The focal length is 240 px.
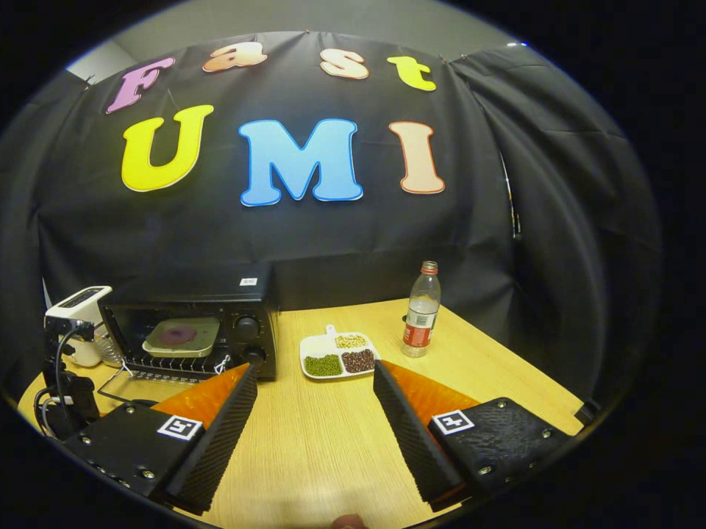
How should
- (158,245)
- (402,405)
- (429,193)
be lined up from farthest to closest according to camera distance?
(429,193)
(158,245)
(402,405)

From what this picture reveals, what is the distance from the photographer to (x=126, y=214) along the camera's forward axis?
1.393 ft

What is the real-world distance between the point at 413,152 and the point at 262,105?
488 millimetres

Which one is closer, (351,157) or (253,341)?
(253,341)

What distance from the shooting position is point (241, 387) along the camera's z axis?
10.1 cm

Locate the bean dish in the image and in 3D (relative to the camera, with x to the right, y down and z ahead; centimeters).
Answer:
(338, 355), at (-2.3, 20.5, 44.0)

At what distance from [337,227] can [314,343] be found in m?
0.344

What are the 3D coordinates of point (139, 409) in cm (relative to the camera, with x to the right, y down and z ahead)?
(-8.2, 6.9, 4.6)

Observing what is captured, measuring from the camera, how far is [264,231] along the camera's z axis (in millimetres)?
571

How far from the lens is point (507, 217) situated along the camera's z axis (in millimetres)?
809

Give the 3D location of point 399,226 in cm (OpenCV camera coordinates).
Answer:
(14.1, -12.6, 68.6)

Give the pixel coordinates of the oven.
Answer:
(190, 330)

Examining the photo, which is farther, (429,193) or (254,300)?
(429,193)

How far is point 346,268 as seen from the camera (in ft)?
2.170

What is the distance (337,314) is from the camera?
653mm

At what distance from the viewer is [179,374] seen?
0.917 feet

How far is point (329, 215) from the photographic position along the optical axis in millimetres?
616

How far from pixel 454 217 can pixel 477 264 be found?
0.722 feet

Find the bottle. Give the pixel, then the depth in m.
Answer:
(420,310), 0.433 m

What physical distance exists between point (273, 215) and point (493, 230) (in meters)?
0.791
